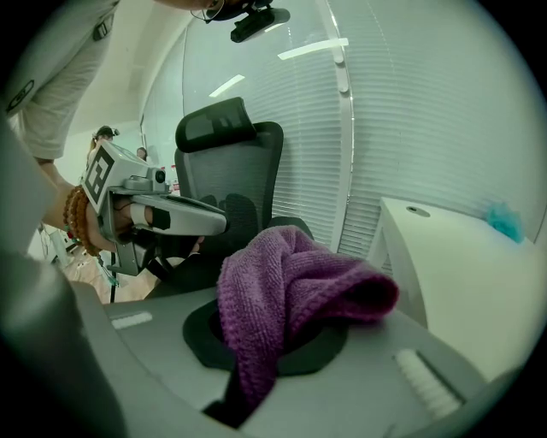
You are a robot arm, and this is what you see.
> Let me know the depth of the office chair at [231, 172]. Give it in millimeters. No need to be exact.
491 mm
> How long would a straight line from the office chair at [231, 172] to the spot at pixel [208, 116] be? Give it in millimeters. No need to be exact.
246 mm
> Report the depth value at the spot at pixel [208, 116]. Give it in millimeters. No need to be exact.
404 mm
> What's the range from the camera to the spot at pixel [261, 187]? Give it in millimeters. No need to be exact.
482 mm
> How far do you reckon the spot at pixel [252, 146] is from the spot at pixel [230, 148]? Give it in millimeters. No need to be exact.
94 mm
